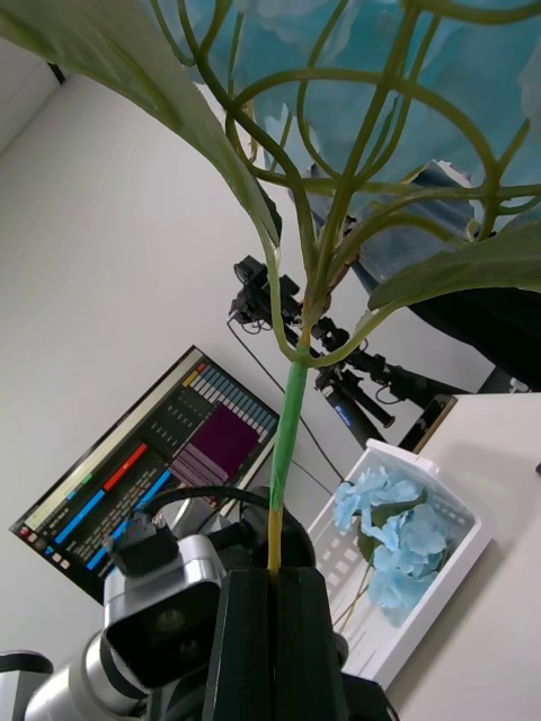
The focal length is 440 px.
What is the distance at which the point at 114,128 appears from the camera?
228.4cm

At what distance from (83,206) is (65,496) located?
1414mm

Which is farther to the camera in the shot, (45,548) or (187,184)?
(187,184)

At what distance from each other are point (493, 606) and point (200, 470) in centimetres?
161.4

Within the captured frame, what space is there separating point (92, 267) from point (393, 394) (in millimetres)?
1730

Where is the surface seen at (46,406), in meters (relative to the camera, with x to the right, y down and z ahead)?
(-1.041, 0.211, 2.105)

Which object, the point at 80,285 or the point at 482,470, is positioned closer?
the point at 482,470

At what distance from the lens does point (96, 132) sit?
2274 mm

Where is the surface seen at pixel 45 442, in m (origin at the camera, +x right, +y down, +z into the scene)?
(-1.034, 0.379, 2.079)

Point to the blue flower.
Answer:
(452, 68)

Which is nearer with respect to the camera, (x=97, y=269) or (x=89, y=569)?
(x=89, y=569)

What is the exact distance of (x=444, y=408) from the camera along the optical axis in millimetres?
896

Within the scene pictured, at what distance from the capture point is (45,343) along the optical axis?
2.142 m

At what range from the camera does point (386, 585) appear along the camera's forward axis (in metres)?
0.544

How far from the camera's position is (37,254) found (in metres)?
2.183

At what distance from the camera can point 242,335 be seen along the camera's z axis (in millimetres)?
2284

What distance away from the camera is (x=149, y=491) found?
6.097ft

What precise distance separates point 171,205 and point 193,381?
920 mm
